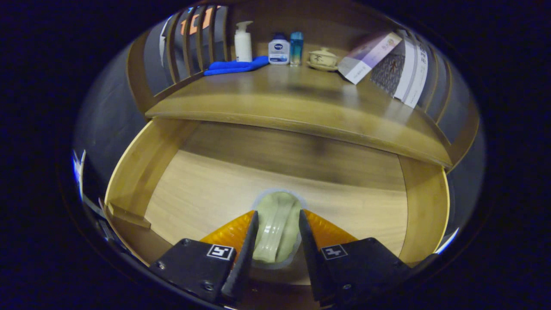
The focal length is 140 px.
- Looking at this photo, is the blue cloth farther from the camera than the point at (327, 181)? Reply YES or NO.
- YES
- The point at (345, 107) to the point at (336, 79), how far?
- About 16.6 cm, straight-line.
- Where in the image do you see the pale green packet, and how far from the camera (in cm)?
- (277, 226), 12.8 cm
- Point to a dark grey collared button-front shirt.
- I can't find the dark grey collared button-front shirt in this picture.
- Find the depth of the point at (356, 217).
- It's roughly 16.5 cm from the lens.
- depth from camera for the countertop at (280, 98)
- Its depth is about 14.5 cm.
